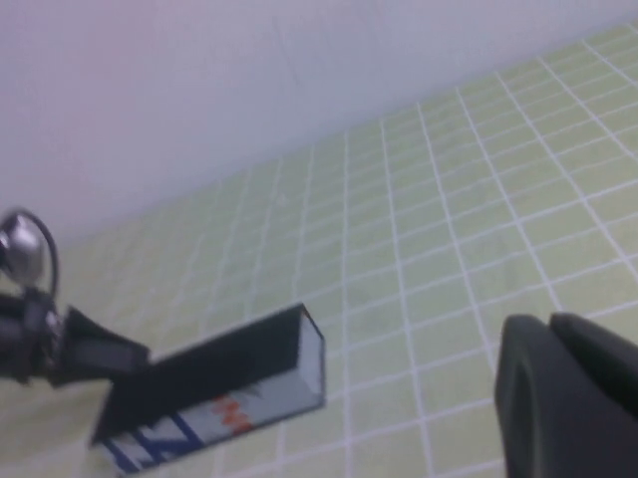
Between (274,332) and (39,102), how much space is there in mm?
558

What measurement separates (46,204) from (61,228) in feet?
0.14

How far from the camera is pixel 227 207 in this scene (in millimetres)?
803

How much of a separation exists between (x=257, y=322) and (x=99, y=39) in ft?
1.60

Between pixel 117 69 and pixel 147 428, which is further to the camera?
pixel 117 69

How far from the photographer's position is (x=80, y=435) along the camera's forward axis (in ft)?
1.76

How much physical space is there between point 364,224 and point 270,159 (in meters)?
0.28

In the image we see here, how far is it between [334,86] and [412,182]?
0.688 feet

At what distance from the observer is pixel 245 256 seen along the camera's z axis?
2.190 feet

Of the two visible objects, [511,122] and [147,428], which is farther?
[511,122]

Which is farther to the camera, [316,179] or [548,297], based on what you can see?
[316,179]

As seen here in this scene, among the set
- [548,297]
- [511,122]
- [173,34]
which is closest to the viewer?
[548,297]

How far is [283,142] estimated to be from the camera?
817 millimetres

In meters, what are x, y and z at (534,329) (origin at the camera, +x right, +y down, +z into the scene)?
(0.039, 0.014, 0.108)

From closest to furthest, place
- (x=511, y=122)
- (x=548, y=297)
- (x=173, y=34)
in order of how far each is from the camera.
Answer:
(x=548, y=297), (x=511, y=122), (x=173, y=34)

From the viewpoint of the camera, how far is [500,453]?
1.073 ft

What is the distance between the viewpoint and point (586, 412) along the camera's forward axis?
3.21 inches

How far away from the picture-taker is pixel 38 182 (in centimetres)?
87.4

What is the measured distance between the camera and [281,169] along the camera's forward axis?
32.52 inches

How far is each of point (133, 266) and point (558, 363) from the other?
74.7cm

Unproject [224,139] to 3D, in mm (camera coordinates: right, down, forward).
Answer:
(-125, -152, 819)

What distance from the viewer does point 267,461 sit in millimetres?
400

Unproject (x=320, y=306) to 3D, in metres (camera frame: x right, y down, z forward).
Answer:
(0.003, 0.046, 0.513)
